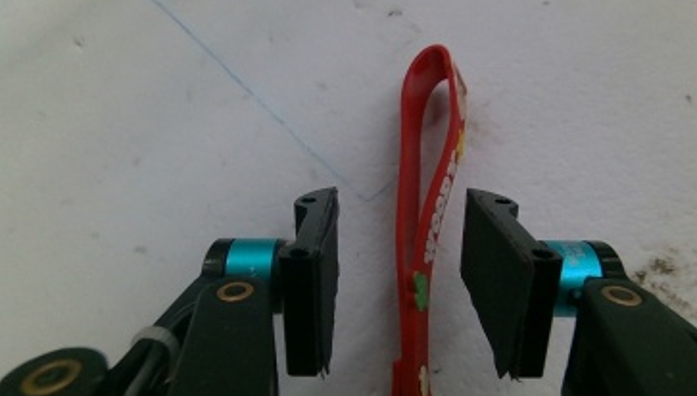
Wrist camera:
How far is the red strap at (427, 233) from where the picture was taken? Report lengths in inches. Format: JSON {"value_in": 3.7}
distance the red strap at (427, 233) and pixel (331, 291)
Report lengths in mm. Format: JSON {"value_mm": 26}
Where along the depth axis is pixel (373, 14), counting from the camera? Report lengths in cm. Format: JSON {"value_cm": 15.7}
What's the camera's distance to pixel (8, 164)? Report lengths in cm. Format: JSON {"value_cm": 14.5}
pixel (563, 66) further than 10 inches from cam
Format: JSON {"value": false}
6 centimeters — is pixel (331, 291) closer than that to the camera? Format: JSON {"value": false}
